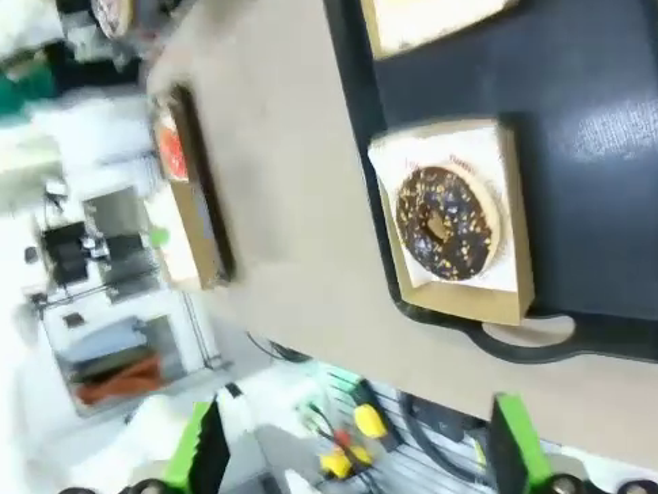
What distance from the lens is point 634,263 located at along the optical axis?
270 millimetres

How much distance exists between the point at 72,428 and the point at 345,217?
4.353m

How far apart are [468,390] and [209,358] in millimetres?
4340

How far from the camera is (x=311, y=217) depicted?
60.4 centimetres

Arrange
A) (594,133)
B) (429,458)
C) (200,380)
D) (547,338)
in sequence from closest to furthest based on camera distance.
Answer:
(594,133) < (547,338) < (429,458) < (200,380)

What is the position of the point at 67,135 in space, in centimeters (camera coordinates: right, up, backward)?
(-221.8, 96.7, -370.3)

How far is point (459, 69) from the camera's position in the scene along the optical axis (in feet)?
1.137

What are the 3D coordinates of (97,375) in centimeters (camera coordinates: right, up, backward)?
(-209.2, -112.4, -398.0)

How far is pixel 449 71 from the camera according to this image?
35.4 cm

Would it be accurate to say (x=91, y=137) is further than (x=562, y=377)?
Yes

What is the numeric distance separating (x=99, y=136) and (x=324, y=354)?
3882mm

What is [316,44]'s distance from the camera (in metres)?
0.492

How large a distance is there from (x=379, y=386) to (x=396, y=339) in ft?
1.227

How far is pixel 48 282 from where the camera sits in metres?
0.596

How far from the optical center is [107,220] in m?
3.981

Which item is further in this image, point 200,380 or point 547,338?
point 200,380

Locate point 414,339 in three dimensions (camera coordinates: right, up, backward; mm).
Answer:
(88, -96, -496)

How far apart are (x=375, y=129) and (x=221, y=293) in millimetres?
663

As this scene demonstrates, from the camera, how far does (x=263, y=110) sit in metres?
0.628

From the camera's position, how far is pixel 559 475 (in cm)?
8.8

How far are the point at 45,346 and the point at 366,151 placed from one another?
4.259m

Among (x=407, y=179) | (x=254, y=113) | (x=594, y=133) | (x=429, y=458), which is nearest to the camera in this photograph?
(x=594, y=133)

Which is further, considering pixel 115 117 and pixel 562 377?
pixel 115 117
